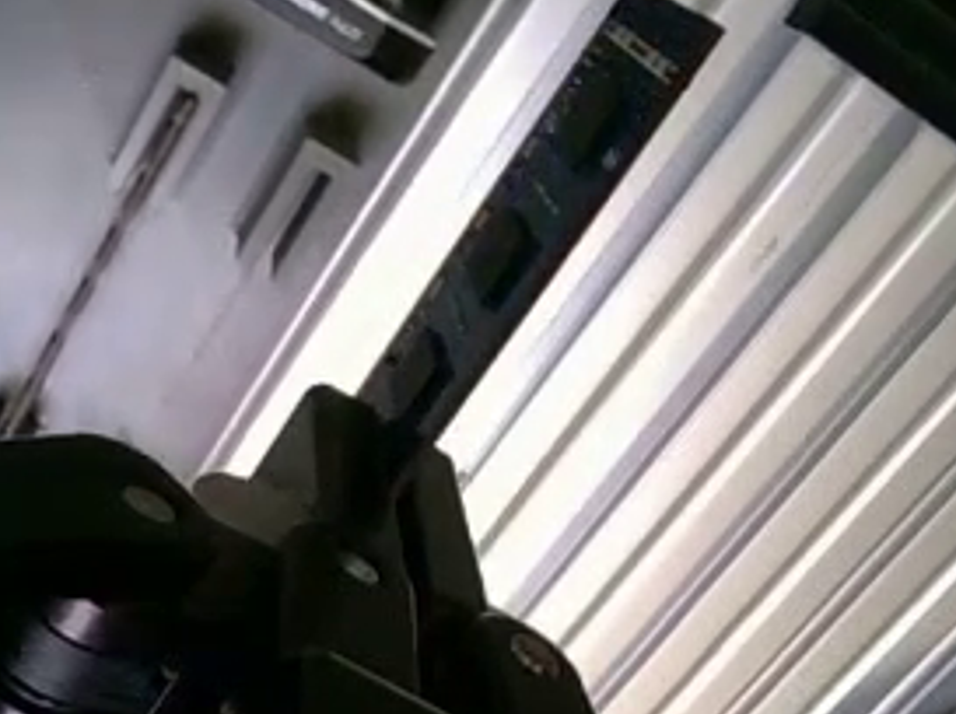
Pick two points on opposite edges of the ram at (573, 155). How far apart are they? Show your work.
Real span: about 5.1 cm
Opposite edges: (389, 422), (678, 4)
Span in the image = sqrt((678 - 389)^2 + (422 - 4)^2) = 508 px
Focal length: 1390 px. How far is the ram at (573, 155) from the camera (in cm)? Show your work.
Depth = focal length * real span / span in the image = 1390 * 5.1 / 508 = 14.0 cm
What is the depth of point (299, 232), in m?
0.331
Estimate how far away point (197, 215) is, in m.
0.348
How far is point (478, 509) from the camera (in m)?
0.394
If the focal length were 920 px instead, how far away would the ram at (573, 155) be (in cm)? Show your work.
Depth = focal length * real span / span in the image = 920 * 5.1 / 508 = 9.2 cm
